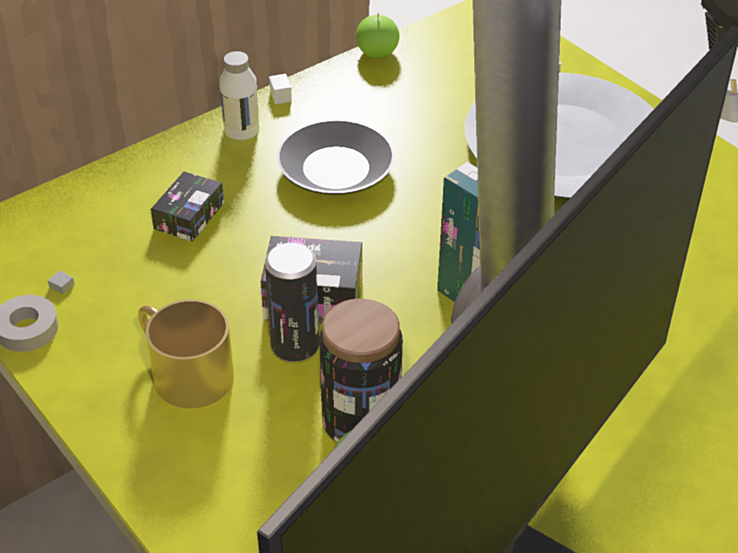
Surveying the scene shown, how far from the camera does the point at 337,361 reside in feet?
4.011

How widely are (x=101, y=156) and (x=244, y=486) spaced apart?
929 mm

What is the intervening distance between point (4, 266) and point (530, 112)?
0.765m

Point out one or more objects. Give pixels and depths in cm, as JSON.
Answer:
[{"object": "plate", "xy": [336, 156], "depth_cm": 164.2}, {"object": "box", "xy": [187, 205], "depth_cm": 152.5}]

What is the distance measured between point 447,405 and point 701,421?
24.64 inches

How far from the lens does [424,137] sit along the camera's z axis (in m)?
1.676

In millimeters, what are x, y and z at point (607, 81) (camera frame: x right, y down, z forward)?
(324, -265, 1739)

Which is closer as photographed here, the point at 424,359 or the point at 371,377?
the point at 424,359

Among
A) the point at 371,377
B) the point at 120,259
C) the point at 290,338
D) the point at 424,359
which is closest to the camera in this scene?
the point at 424,359

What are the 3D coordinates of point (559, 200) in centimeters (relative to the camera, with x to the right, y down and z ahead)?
(23.6, -9.4, 158.7)

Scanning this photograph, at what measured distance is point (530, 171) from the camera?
1026 mm

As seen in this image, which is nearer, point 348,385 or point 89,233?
point 348,385

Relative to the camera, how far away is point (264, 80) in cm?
218.7

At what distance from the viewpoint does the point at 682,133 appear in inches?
38.16

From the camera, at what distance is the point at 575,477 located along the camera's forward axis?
1.282 m

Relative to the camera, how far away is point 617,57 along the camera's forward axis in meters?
3.451

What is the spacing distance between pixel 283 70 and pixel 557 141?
68.9cm

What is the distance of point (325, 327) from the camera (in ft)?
4.034
